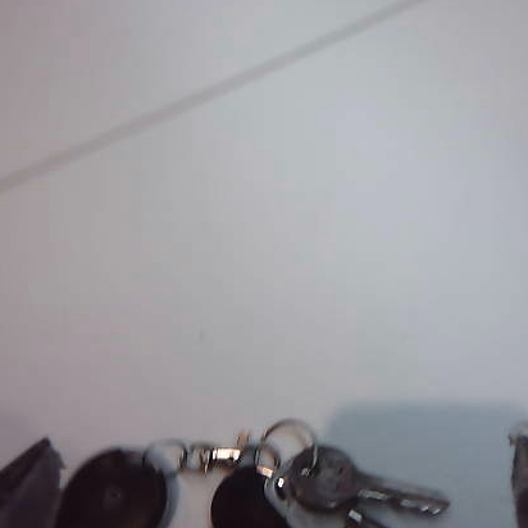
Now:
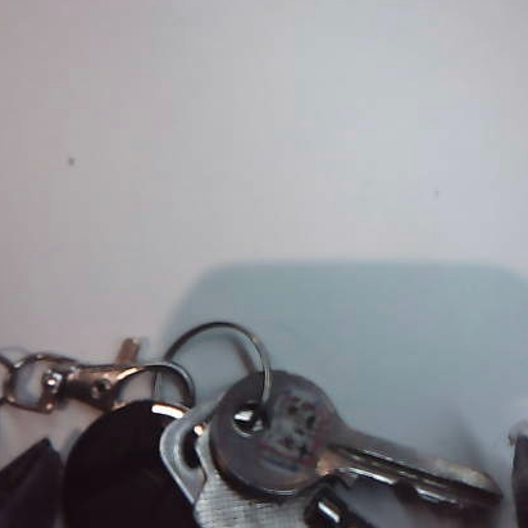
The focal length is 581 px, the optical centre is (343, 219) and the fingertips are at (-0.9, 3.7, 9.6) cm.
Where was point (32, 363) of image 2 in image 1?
[194, 447]
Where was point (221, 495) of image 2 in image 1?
[299, 511]
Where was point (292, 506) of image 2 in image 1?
[337, 514]
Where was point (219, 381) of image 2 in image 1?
[291, 453]
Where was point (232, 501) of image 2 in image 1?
[305, 514]
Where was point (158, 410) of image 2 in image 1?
[259, 471]
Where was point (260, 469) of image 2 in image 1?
[317, 495]
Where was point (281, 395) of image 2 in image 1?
[324, 458]
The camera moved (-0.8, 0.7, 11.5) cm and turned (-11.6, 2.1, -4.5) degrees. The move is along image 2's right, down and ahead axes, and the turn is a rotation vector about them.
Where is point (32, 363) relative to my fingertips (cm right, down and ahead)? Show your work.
Same point in image 1: (194, 447)
Lens distortion: small
Corrected for the turn = (194, 447) rotated by (11.6, -2.1, 4.5) degrees = (167, 309)
Disparity in x = 167 - 32 = 135 px
Pixels from centre = 167 - 343 = -176 px
Depth = (focal length * move right - pixels from centre * move ahead) / disparity = (581 * (-0.8) - (-176) * 11.5) / 135 = (-464.8 - (-2024)) / 135 = 1559.2 / 135 = 11.5 cm
Right of the camera = (x - centre x) * depth / focal length = (32 - 343) * 11.5 / 581 = -6.2 cm
Down from the camera = (y - centre y) * depth / focal length = (363 - 219) * 11.5 / 581 = 2.9 cm
From the fingertips = (right, down, depth) - fingertips = (-6.2, 2.9, 11.5) - (-0.9, 3.7, 9.6) = (-5.3, -0.8, 1.9) cm
If I closed now, would that point be between the fingertips? no
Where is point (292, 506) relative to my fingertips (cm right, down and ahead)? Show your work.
Same point in image 1: (337, 514)
Lens distortion: small
Corrected for the turn = (337, 514) rotated by (11.6, -2.1, 4.5) degrees = (300, 377)
Disparity in y = 377 - 506 = -129 px
Pixels from centre = 377 - 219 = 158 px
Depth = (focal length * move down - pixels from centre * move ahead) / disparity = (581 * 0.7 - 158 * 11.5) / (-129) = (406.7 - 1817) / (-129) = -1410.3 / (-129) = 10.9 cm
Right of the camera = (x - centre x) * depth / focal length = (292 - 343) * 10.9 / 581 = -1.0 cm
Down from the camera = (y - centre y) * depth / focal length = (506 - 219) * 10.9 / 581 = 5.4 cm
From the fingertips = (right, down, depth) - fingertips = (-1.0, 5.4, 10.9) - (-0.9, 3.7, 9.6) = (-0.1, 1.7, 1.3) cm
If I closed now, would that point be between the fingertips? no
